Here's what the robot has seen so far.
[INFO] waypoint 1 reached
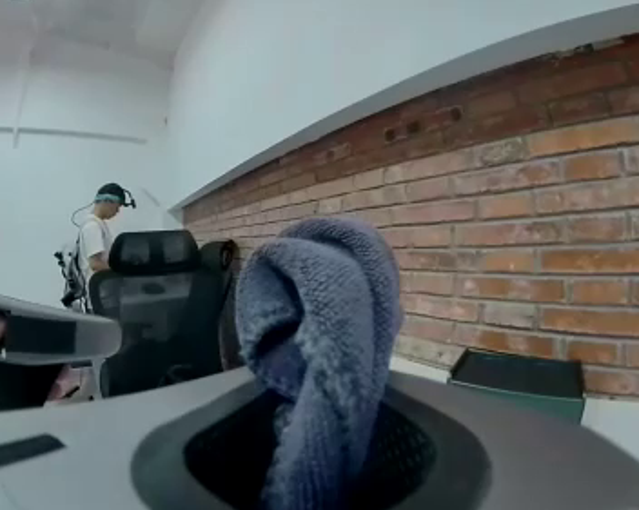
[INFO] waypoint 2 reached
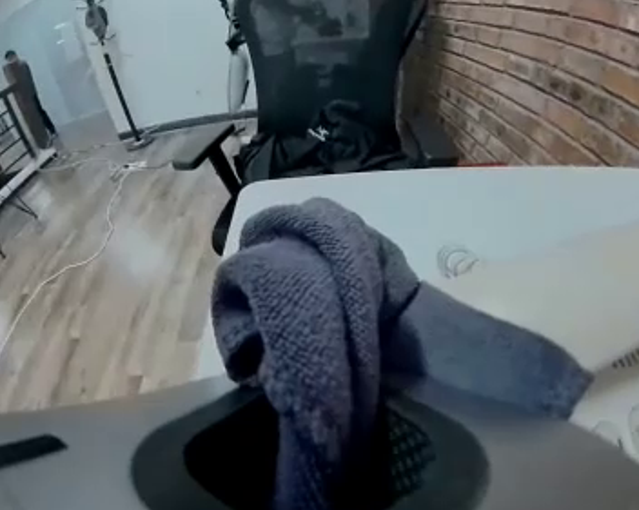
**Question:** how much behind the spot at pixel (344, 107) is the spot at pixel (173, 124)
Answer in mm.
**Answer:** 1706 mm

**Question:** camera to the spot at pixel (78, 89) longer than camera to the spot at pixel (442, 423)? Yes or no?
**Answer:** yes

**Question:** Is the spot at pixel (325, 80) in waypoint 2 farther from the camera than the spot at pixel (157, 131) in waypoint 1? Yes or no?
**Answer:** no

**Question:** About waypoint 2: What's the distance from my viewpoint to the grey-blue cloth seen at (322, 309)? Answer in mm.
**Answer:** 73 mm

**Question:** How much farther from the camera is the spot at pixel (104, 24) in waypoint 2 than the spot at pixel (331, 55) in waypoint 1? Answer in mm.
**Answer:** 929 mm

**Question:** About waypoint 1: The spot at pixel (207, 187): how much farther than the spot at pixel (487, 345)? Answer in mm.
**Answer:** 1023 mm

